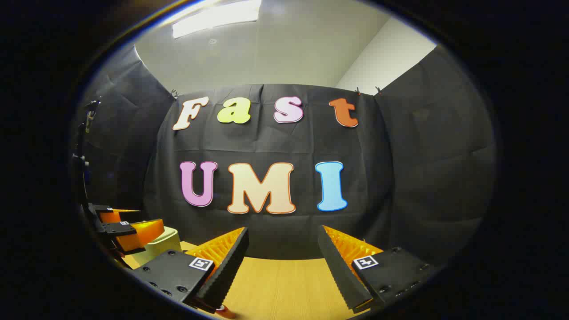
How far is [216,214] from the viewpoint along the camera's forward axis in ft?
2.19

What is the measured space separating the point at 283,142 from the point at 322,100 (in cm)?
52.4

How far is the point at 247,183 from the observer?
0.72 m

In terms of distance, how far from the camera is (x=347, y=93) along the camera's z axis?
101.6 cm

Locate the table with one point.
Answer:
(284, 284)

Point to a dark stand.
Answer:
(82, 169)

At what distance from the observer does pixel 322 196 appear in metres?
0.69

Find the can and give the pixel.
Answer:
(224,310)

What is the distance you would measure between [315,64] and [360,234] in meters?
2.62

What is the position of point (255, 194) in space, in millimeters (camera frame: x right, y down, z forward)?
(-149, 179, 704)

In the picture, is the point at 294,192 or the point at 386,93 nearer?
the point at 294,192

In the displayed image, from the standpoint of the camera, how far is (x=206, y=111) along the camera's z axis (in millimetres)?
870

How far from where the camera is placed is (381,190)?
0.70 meters

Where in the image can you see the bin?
(166,242)

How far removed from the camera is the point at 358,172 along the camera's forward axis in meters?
0.73

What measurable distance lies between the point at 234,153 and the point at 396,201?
1046mm

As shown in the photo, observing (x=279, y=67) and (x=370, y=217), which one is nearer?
(x=370, y=217)

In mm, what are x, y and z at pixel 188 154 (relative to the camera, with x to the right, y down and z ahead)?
(-615, -71, 751)

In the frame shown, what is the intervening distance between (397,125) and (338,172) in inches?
25.23

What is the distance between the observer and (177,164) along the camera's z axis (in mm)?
726
